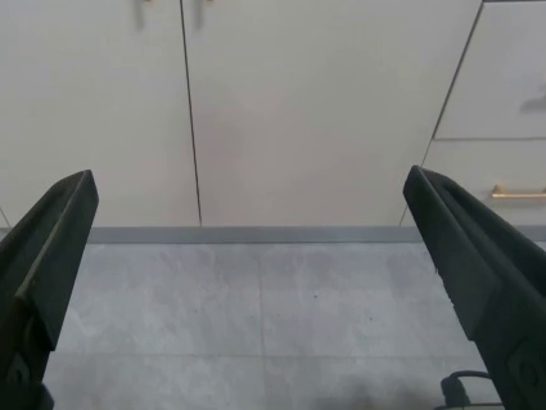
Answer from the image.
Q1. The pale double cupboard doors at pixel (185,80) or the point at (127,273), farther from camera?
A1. point at (127,273)

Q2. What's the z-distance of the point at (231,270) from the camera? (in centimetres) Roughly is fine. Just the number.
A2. 94

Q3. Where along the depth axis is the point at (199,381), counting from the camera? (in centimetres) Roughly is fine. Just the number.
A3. 76

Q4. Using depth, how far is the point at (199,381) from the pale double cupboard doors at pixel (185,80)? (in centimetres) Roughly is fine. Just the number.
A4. 53

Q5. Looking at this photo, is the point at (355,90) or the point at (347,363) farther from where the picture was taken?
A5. point at (347,363)

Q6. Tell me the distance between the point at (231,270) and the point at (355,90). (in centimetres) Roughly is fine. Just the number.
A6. 47

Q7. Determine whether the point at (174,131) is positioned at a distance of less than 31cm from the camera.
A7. No.

